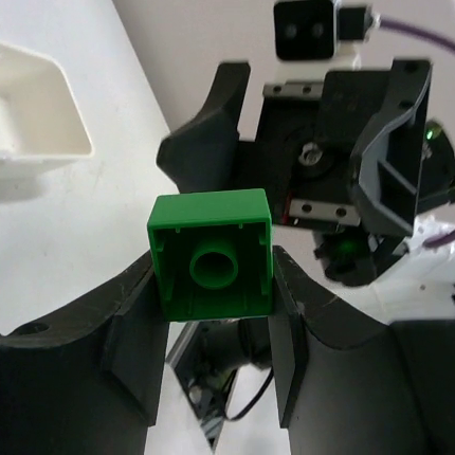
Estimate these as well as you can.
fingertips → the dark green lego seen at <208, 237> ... 0.033 metres
